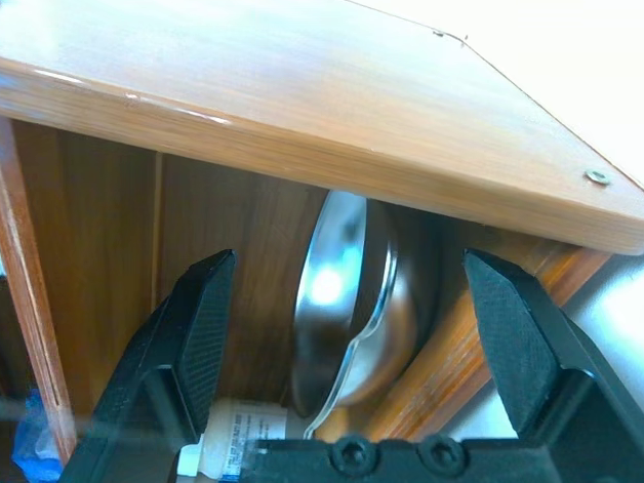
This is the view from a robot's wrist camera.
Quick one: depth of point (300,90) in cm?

8.8

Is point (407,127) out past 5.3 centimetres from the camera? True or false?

True

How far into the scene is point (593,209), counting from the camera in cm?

9.2

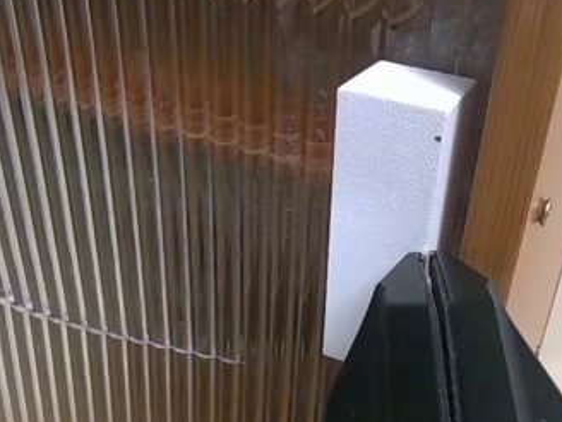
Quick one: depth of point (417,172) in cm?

10.0

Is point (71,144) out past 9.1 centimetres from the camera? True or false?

True

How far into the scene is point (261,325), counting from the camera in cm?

14.8

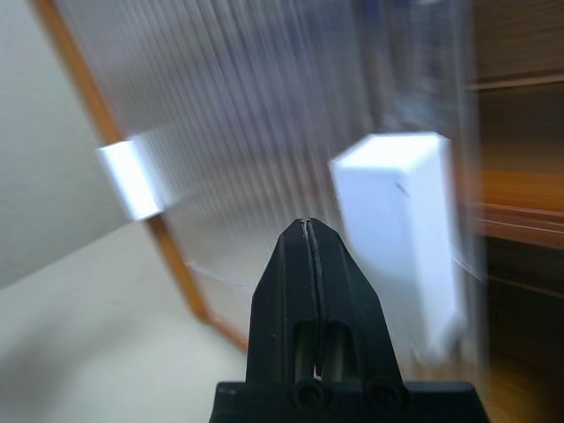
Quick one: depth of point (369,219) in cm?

8.8

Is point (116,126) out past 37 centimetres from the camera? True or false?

False

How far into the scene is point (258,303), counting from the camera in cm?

7.5

